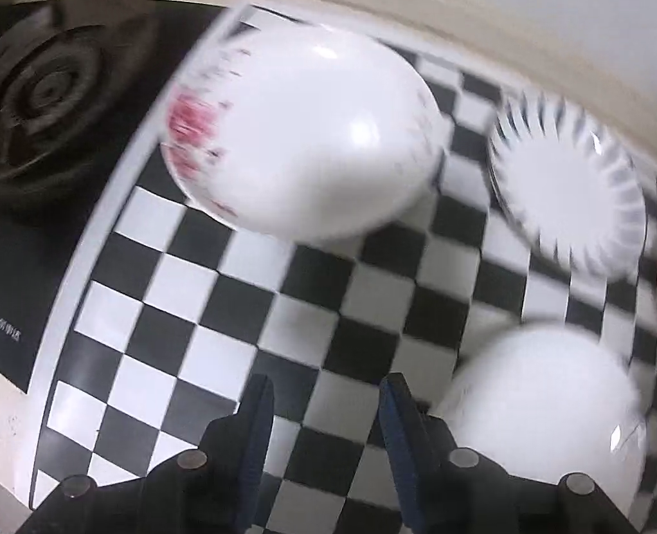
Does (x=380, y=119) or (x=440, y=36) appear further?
(x=440, y=36)

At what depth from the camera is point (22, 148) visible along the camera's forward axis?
241 mm

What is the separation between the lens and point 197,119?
0.916 feet

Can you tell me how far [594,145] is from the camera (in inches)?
12.70

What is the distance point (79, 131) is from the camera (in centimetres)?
24.5

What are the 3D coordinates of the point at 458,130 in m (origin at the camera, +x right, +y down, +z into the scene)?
(0.111, -0.117, 0.310)

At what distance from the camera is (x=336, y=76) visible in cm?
31.5

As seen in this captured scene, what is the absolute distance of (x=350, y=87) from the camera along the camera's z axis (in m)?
0.313

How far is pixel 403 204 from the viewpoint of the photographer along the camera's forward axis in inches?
10.41

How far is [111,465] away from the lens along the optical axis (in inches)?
8.18

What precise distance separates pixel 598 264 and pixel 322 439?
269 mm

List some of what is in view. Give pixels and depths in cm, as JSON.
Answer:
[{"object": "black gas burner", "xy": [38, 100], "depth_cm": 26.3}, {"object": "checkered cloth", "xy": [218, 307], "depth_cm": 24.7}]

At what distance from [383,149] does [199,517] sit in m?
0.282

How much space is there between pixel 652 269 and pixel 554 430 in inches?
7.91

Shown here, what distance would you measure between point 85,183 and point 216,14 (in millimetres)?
211

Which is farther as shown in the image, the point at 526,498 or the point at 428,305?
the point at 428,305

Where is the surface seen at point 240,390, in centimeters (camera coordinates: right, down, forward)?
(-5.5, 7.7, 23.4)

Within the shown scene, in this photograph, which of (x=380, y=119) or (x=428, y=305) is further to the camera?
(x=380, y=119)
